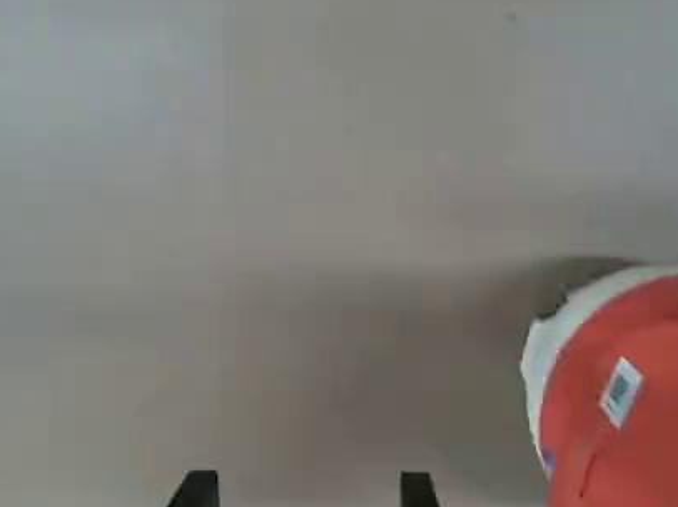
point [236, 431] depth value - 48.2 centimetres
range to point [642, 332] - 30.8 centimetres
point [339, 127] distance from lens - 43.8 centimetres
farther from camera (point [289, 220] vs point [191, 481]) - point [289, 220]
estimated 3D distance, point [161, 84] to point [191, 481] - 34.2 centimetres
